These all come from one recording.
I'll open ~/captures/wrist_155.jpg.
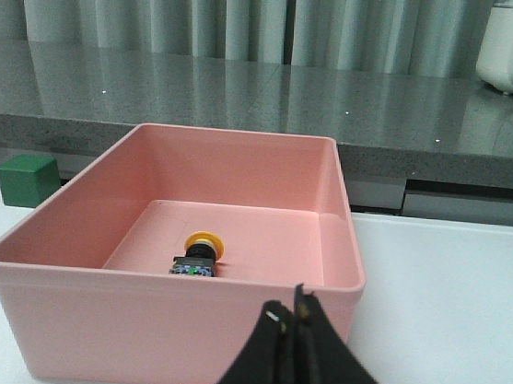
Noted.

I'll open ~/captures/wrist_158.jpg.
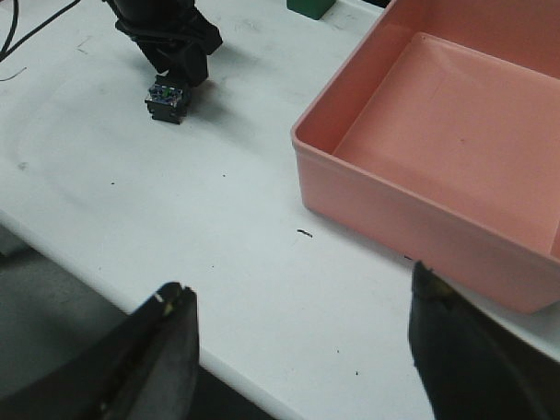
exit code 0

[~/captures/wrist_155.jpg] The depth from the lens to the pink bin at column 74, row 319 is 29 centimetres.
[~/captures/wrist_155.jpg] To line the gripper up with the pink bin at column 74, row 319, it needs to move 14 centimetres to the left.
